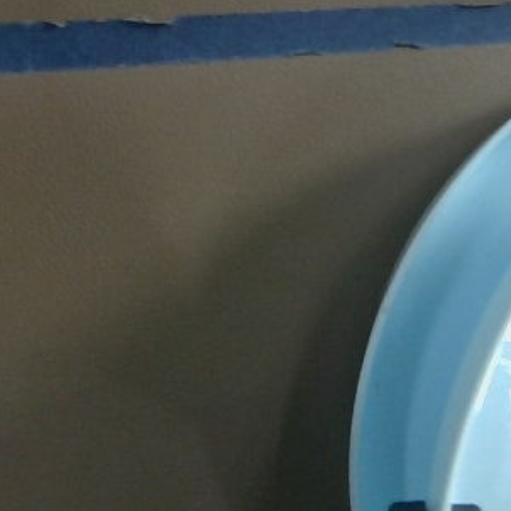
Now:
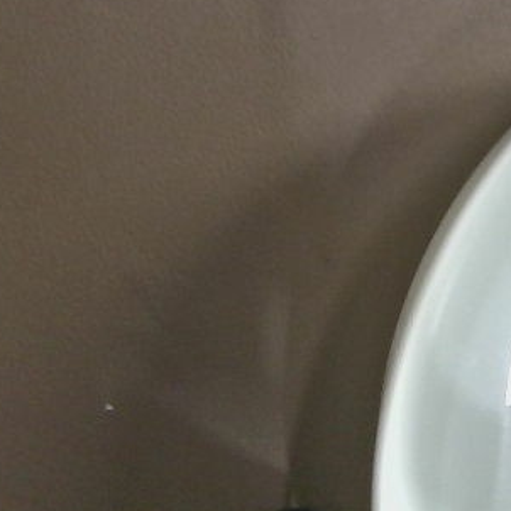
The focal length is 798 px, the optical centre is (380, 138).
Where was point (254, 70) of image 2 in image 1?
out of view
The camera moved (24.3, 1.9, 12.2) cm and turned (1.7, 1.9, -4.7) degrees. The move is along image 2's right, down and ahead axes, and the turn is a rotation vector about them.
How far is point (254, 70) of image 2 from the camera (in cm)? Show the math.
Same point in image 1: out of view, so can't triangulate
Depth ≈ 14.0 cm
